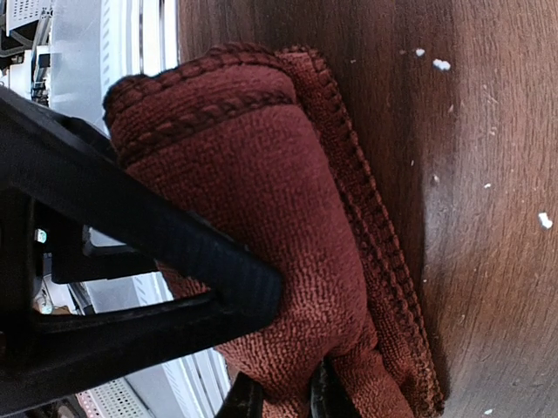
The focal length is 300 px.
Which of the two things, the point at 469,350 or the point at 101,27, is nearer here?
the point at 469,350

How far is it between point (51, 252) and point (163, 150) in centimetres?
7.6

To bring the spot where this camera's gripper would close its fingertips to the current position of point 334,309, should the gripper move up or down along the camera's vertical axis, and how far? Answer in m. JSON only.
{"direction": "up", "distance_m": 0.029}

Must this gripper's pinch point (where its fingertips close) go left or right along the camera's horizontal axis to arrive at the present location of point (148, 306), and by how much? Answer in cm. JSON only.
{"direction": "left", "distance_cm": 3.2}

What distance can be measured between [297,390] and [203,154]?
6.7 centimetres

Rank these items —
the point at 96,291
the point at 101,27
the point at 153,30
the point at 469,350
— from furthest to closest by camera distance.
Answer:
the point at 96,291 > the point at 101,27 > the point at 153,30 > the point at 469,350

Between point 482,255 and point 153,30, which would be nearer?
point 482,255

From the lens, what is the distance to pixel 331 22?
0.268 ft

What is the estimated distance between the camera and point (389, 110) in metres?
0.079

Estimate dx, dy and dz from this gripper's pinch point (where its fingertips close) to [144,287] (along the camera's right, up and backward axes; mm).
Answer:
(-127, -18, -148)

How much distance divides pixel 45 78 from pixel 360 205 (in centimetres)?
71.7

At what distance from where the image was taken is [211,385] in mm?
215

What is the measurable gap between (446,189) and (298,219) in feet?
0.141

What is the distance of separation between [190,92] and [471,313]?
10.0 cm

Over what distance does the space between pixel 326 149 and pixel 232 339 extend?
2.27 inches

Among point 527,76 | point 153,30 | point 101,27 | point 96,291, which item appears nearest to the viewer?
point 527,76

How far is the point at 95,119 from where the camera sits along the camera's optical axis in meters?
0.237

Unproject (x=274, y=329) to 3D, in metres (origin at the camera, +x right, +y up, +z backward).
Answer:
(-0.002, -0.031, -0.070)

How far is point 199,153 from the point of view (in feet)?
0.207

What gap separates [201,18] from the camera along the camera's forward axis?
118mm

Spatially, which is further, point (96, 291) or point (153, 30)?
point (96, 291)

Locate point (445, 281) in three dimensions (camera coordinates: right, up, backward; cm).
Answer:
(5.0, -2.3, -7.9)

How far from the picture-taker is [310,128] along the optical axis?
0.075m

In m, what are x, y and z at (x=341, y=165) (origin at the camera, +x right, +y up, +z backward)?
(0.017, 0.012, -0.085)

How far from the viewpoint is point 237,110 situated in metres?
0.064

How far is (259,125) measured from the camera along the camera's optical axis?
0.215ft

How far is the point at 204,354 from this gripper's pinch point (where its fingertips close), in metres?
0.140
